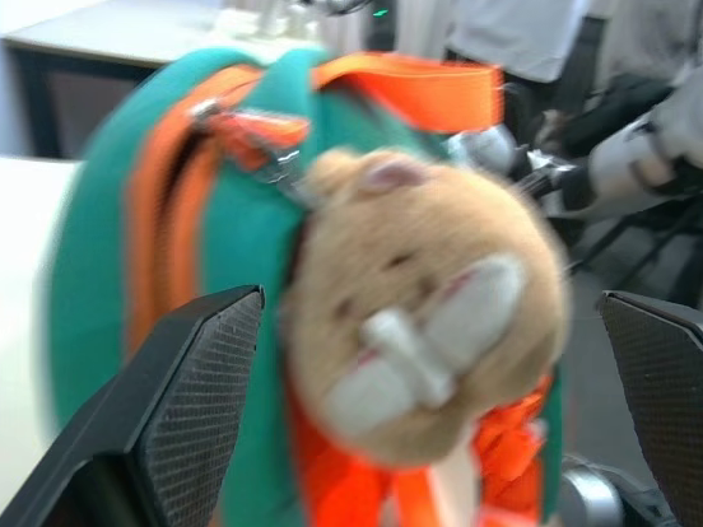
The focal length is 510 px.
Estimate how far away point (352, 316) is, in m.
0.126
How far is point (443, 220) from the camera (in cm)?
12.6
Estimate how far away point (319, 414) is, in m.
0.131
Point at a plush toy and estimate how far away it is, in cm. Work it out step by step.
Pixel: (426, 309)
Endpoints: (289, 363), (553, 363)
Size in pixels = 553 - 289 = 264 px
Actual size: about 6.8 cm
Distance from the camera = focal length * actual size / size in pixels = 510 * 6.8 / 264 = 13.1 cm
